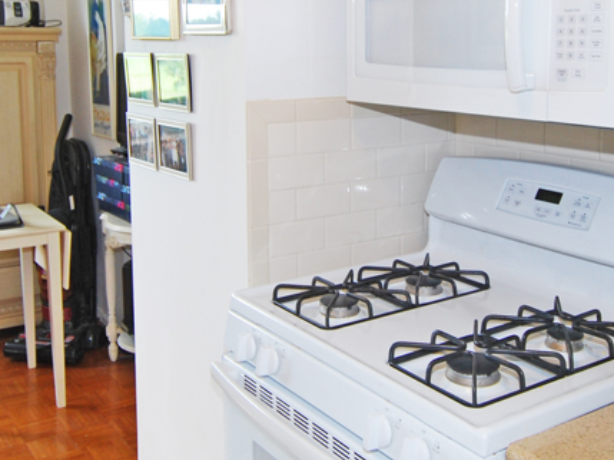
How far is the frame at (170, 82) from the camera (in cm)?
202.9
